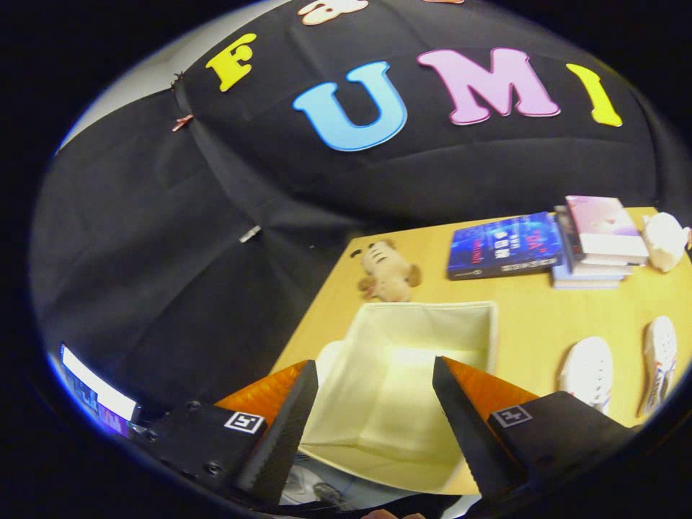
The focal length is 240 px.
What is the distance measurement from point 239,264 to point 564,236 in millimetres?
1123

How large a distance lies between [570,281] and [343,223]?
81.1cm

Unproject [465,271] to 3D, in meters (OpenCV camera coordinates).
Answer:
(0.260, 0.028, 0.472)

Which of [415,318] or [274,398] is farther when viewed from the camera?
[415,318]

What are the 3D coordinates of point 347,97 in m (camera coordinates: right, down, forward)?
(-0.016, -0.580, 0.573)

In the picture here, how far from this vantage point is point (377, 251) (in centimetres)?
64.8

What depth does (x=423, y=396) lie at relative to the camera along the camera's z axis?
1.010 feet

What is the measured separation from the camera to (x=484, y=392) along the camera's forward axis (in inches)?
3.18

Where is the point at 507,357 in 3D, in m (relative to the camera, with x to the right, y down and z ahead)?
(0.264, 0.188, 0.293)

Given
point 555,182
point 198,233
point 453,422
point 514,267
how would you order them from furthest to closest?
point 198,233 > point 555,182 > point 514,267 > point 453,422

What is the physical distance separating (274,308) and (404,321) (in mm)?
827

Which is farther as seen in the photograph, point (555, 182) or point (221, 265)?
point (221, 265)

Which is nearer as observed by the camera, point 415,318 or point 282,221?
point 415,318

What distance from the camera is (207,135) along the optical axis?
828 mm

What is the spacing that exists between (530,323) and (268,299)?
98.1 centimetres

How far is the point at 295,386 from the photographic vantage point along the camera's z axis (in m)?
0.11

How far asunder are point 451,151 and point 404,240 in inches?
14.60

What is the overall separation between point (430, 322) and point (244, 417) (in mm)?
284

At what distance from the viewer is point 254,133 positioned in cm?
77.9

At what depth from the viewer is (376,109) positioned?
575 mm

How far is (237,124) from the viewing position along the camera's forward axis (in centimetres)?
76.5

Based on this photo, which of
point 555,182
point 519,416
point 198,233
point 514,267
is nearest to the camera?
point 519,416

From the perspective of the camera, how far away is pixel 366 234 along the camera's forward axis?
94.3 cm
